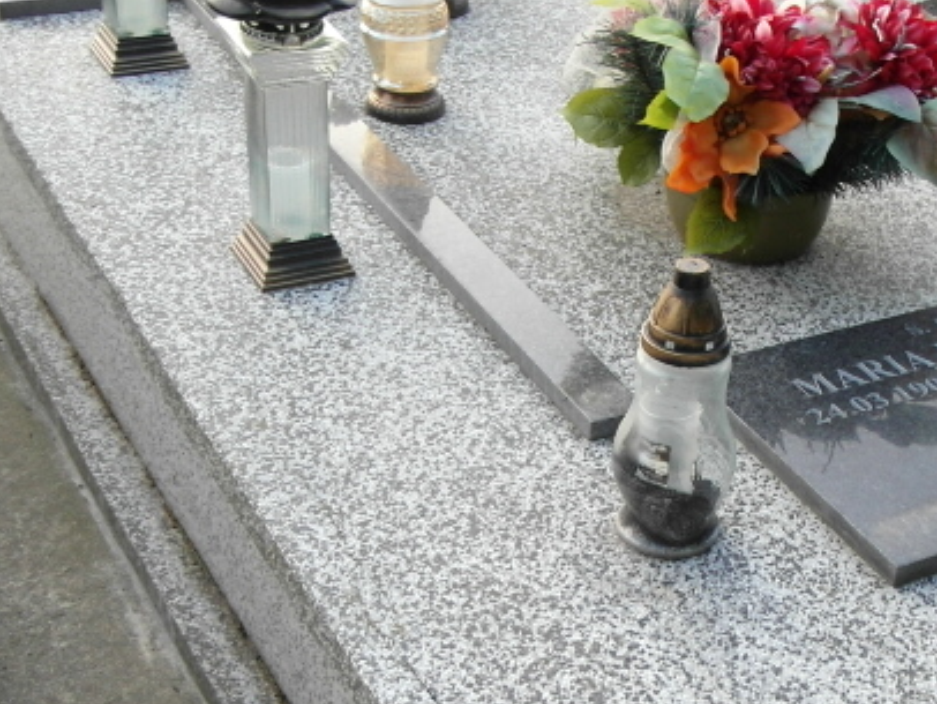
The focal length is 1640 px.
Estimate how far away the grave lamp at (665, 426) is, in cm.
133.0
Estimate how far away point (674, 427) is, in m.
1.280
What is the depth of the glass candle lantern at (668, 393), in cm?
133.0
